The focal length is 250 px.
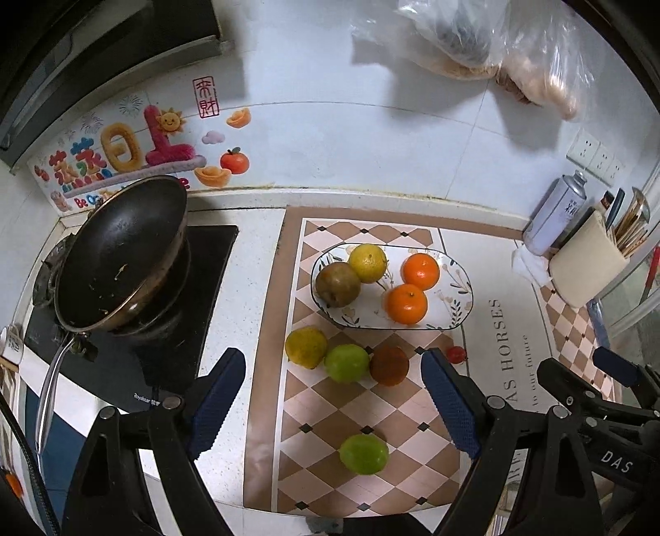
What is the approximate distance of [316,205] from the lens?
53.2 cm

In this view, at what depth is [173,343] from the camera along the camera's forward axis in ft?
1.166

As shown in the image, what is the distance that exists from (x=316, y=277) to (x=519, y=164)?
19.33 inches

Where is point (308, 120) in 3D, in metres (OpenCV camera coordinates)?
(-0.040, -0.277, 0.374)

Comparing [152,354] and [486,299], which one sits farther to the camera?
[486,299]

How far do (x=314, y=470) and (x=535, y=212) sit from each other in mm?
747

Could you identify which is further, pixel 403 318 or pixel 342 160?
pixel 342 160

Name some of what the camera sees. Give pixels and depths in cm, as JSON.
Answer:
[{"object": "wok", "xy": [119, 256], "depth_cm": 37.2}]

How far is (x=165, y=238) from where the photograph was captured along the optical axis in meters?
0.383

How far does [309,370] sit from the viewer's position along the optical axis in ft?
1.159

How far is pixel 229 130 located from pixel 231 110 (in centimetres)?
4.5

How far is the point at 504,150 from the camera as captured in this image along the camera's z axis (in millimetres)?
373

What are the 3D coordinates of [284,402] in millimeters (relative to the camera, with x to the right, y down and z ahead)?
(-67, 174, 326)

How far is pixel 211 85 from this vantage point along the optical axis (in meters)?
0.297

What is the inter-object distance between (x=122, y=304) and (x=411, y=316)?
1.298 feet

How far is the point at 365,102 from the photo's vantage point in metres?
0.340

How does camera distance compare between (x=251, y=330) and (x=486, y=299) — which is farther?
(x=486, y=299)

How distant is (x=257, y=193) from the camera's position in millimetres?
502
